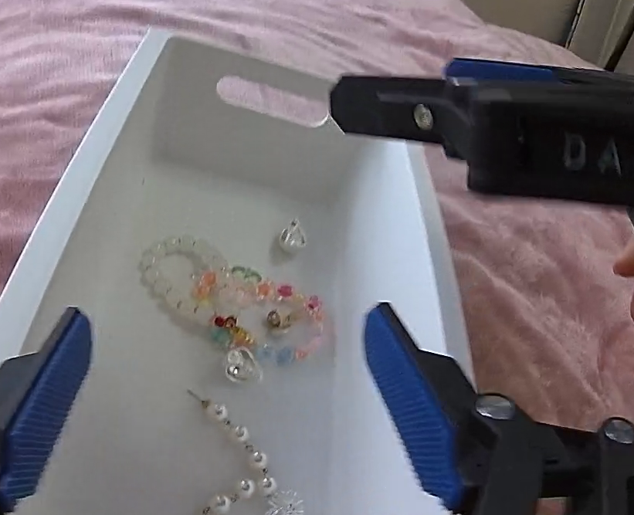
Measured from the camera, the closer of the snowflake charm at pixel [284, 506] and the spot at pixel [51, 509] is the spot at pixel [51, 509].
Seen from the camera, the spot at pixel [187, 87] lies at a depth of 0.296 m.
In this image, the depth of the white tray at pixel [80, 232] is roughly 0.173 m.
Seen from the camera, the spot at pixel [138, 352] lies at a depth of 0.242 m.
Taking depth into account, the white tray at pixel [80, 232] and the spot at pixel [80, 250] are 0.010 m apart.
